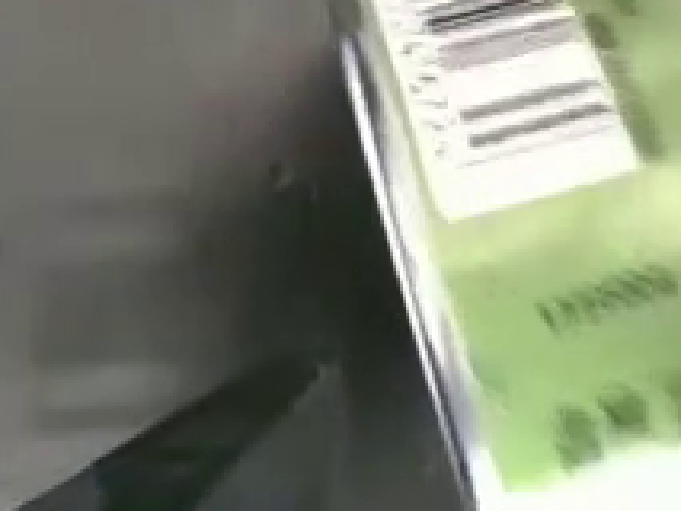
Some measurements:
> hey which is further back, the point at x=567, y=46 or the point at x=17, y=215
The point at x=17, y=215
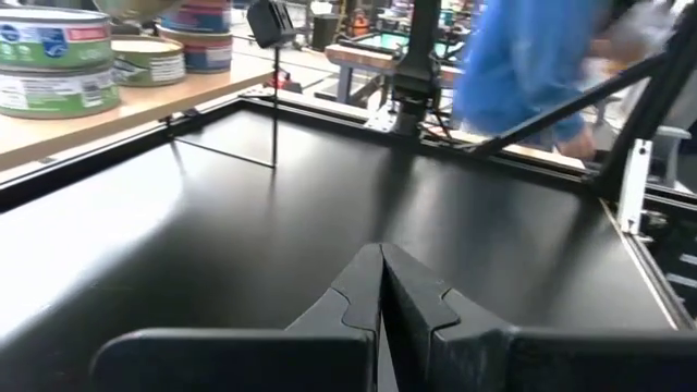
> hey which is further back, the point at x=174, y=240 or the point at x=342, y=211
The point at x=342, y=211
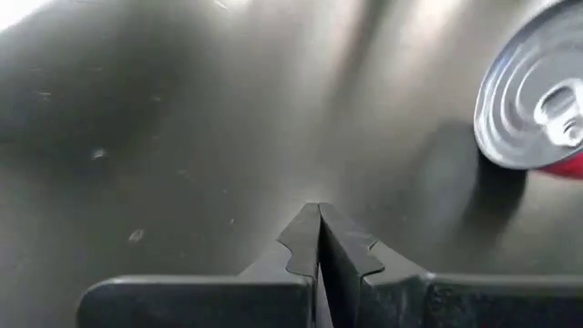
> hey which is further back, the point at x=386, y=259 or the point at x=395, y=124
The point at x=395, y=124
